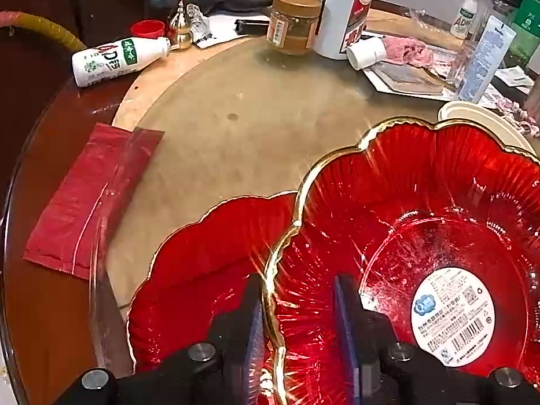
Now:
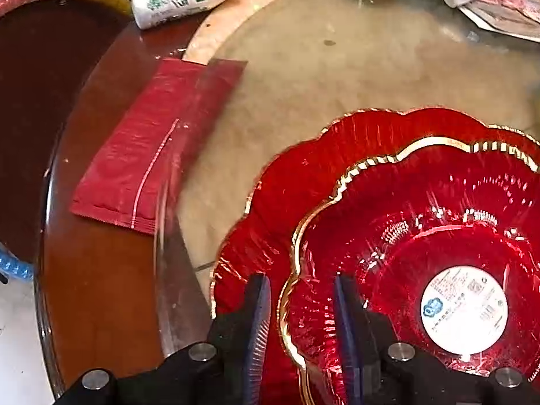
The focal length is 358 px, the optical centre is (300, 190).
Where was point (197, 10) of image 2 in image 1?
[128, 71]
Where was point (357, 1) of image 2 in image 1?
[269, 66]
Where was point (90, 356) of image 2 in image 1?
[43, 379]
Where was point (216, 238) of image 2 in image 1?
[133, 287]
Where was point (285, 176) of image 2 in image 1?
[174, 252]
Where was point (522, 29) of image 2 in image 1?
[422, 89]
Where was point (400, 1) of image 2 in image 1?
[310, 64]
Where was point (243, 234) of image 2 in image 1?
[145, 293]
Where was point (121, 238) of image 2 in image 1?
[64, 282]
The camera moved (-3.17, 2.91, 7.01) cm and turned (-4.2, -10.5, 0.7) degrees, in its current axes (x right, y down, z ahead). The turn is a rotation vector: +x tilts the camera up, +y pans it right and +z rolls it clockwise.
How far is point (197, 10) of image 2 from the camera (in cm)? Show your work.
Match in image 1: (128, 71)
Lens distortion: too large to triangulate
Depth ≈ 38.9 cm
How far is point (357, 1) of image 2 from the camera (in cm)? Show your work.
Match in image 1: (269, 66)
Lens distortion: too large to triangulate
Depth ≈ 43.0 cm
